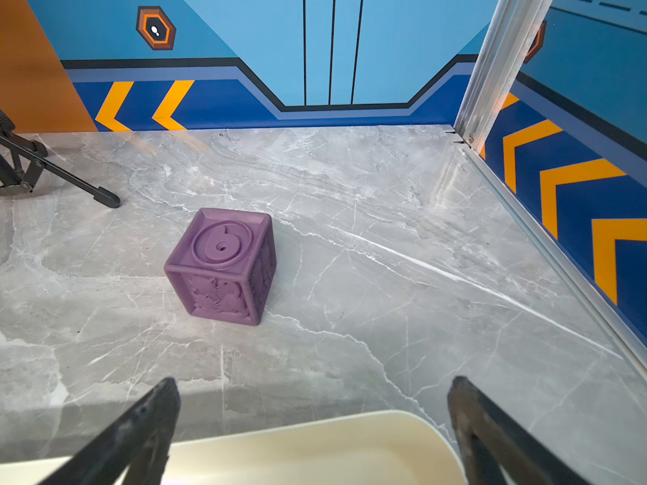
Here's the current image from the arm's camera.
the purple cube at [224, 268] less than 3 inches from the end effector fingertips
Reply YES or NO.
NO.
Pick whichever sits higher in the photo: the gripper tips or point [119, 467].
The gripper tips.
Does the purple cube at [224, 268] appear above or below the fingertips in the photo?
Above.
